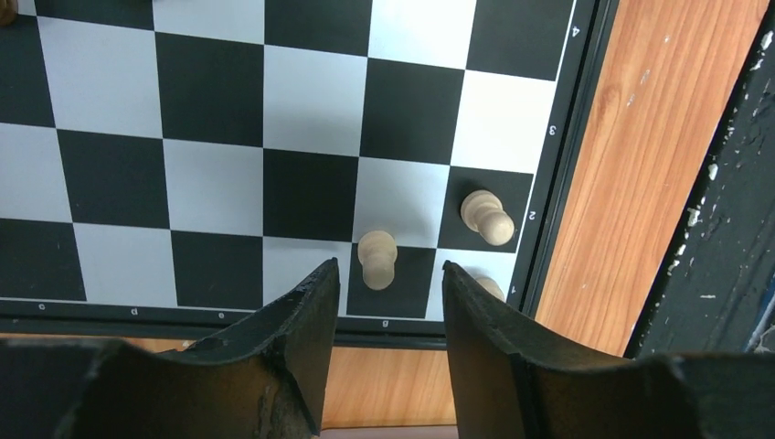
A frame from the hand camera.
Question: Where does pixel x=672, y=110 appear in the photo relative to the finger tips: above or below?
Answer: above

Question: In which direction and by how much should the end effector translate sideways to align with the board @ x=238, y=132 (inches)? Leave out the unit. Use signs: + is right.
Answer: -2.2

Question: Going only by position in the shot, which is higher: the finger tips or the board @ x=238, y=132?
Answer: the board @ x=238, y=132

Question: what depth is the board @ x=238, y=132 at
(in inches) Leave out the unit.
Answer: 5.6

